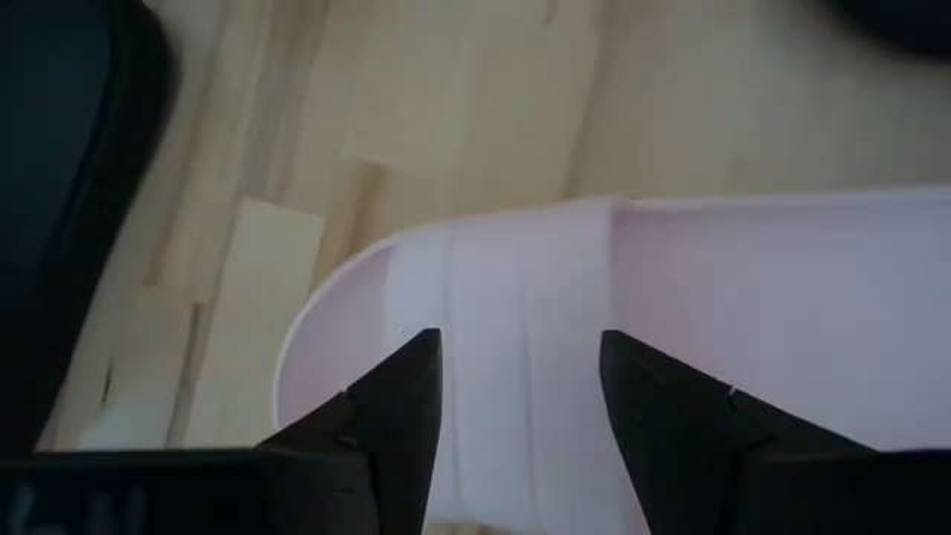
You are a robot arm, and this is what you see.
gripper advance needed to reach the black slide near (83,49): 11.7 cm
the pale pink slide near (780,289) left-right relation to gripper: right
the pale pink slide near (780,289) forward separation from fingertips along the gripper's pointing direction: 6.0 cm
the black slide near (83,49) L/R of the jaws: left
